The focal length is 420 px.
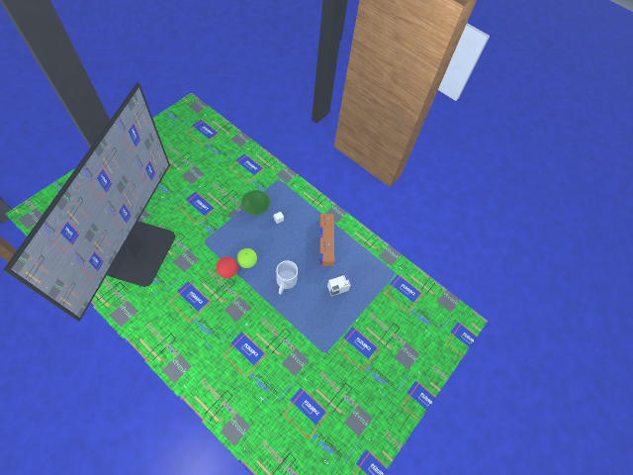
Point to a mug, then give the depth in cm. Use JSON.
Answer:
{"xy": [286, 272], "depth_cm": 144.4}

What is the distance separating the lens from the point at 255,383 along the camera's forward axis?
1270 mm

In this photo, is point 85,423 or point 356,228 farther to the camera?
point 85,423

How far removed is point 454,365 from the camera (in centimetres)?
134.3

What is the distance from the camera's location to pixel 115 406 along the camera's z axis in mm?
2051

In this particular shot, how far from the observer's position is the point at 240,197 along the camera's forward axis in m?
1.577

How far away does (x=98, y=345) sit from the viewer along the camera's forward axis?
7.145 feet

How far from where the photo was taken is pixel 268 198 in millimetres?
1549

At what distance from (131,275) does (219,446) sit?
108.5 cm

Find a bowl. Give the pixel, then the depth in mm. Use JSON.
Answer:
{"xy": [255, 202], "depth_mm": 1567}

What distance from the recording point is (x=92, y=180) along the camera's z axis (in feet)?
3.467

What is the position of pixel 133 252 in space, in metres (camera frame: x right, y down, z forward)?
(-0.614, 0.051, 1.394)

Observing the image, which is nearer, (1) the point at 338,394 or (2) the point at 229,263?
(1) the point at 338,394

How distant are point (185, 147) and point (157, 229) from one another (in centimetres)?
38.0

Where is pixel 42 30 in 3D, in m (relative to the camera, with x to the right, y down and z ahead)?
(-1.311, -0.990, 1.989)

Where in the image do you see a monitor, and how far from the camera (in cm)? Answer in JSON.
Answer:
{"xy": [100, 217], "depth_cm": 113.5}

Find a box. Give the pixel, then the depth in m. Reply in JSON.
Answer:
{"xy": [326, 239], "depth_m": 1.478}

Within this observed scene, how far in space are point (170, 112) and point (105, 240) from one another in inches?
30.25

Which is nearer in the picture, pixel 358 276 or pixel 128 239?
pixel 128 239

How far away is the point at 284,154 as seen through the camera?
285.8cm

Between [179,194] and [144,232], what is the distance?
193 millimetres
